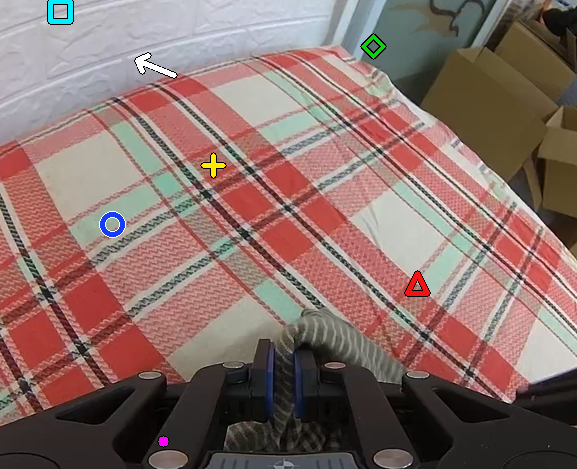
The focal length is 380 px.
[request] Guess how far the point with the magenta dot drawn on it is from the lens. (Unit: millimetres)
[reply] 62 mm.
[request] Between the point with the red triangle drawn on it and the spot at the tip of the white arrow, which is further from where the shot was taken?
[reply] The spot at the tip of the white arrow.
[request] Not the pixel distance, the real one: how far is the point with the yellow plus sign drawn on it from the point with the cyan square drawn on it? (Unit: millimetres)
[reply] 226 mm.
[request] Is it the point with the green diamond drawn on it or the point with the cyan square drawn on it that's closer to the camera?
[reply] The point with the cyan square drawn on it.
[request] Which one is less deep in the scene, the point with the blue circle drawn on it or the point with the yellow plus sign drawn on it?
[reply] The point with the blue circle drawn on it.
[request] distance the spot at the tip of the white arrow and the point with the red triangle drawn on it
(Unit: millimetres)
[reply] 390 mm.
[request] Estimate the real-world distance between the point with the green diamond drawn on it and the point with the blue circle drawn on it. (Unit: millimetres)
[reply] 684 mm.
